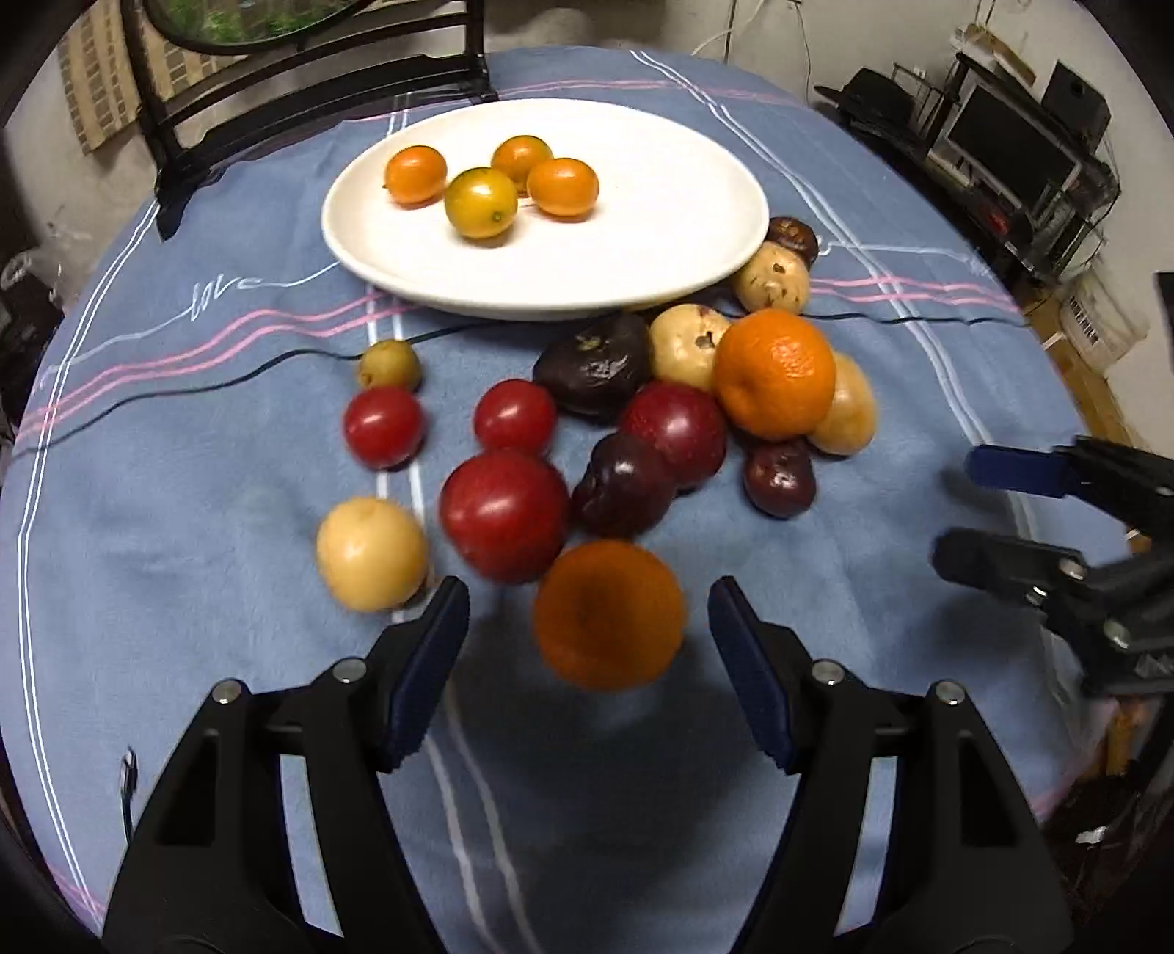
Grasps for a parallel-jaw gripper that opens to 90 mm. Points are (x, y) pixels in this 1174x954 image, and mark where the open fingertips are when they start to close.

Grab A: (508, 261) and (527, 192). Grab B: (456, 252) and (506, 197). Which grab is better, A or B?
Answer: B

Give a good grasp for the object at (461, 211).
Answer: [[432, 224], [534, 223]]

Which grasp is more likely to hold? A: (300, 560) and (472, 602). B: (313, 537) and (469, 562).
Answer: A

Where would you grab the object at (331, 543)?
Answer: [[345, 495], [426, 636]]

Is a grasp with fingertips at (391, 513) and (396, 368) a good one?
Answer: No

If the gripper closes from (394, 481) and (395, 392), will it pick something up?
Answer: No

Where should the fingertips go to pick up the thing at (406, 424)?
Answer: [[334, 473], [446, 398]]

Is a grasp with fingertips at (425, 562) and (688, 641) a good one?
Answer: No

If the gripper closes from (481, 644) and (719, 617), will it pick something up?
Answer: Yes

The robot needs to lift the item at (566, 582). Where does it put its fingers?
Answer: [[561, 454], [577, 715]]

